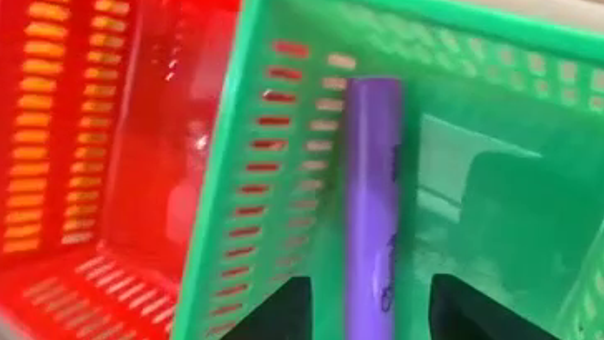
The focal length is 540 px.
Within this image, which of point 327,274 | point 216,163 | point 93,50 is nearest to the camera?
point 216,163

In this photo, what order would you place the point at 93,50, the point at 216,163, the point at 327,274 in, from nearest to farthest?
1. the point at 216,163
2. the point at 327,274
3. the point at 93,50

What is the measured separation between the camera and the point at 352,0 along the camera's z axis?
126 mm

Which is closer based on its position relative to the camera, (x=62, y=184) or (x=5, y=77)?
(x=5, y=77)

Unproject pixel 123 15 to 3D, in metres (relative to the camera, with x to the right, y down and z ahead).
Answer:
(-0.074, -0.064, 0.231)

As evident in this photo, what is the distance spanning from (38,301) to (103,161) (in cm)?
6.6

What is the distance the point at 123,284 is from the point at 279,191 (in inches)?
4.32

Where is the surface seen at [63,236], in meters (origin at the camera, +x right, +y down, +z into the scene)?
(-0.108, 0.030, 0.247)

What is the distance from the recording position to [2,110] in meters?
0.21

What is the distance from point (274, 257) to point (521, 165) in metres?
0.09

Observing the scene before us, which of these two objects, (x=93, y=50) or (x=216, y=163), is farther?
(x=93, y=50)

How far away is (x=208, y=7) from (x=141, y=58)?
0.04m

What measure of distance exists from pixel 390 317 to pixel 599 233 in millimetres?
69

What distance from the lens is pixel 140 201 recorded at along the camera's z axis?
24.5 centimetres

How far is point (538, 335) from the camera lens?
0.242ft

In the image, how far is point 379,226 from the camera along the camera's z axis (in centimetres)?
16.9

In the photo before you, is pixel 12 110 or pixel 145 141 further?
pixel 145 141

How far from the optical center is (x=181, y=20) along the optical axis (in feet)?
0.73

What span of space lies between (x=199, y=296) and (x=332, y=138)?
67 millimetres

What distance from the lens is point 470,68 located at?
148 mm

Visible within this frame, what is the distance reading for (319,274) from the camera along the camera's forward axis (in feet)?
0.64

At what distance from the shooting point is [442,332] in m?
0.09

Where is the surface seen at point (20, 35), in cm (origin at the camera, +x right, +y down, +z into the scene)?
(-10.3, -4.9, 20.4)
